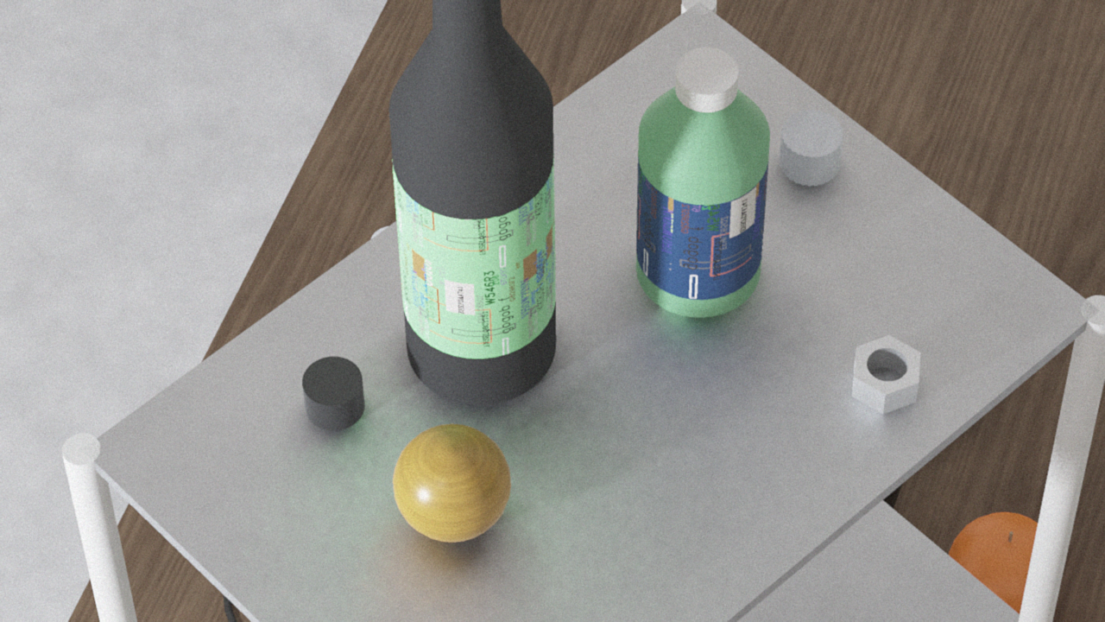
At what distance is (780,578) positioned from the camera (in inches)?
63.17

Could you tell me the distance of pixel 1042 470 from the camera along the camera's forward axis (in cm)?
239.5

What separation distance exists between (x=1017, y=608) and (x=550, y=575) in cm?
74.4

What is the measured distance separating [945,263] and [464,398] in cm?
26.2

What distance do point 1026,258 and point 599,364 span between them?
0.755ft

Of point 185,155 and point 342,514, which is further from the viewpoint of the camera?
point 185,155

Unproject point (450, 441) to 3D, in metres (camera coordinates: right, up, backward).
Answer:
(-0.049, -0.062, -1.584)

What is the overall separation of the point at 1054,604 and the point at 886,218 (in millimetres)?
305

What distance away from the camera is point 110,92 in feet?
11.332

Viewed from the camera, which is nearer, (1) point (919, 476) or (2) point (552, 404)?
(2) point (552, 404)

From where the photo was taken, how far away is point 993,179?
8.382 ft

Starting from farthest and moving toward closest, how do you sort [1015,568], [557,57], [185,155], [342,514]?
[185,155] > [557,57] > [1015,568] > [342,514]

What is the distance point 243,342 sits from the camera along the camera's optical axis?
1.689 m

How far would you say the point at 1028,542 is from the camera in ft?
7.461

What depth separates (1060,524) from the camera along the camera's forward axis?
1.840 meters

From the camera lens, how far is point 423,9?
2.664 metres

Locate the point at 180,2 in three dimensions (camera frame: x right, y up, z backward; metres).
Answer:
(-0.394, 0.327, -3.528)

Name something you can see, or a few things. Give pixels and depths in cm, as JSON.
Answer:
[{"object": "bottle", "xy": [702, 190], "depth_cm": 161.3}, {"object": "cylinder", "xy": [333, 393], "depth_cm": 164.3}]
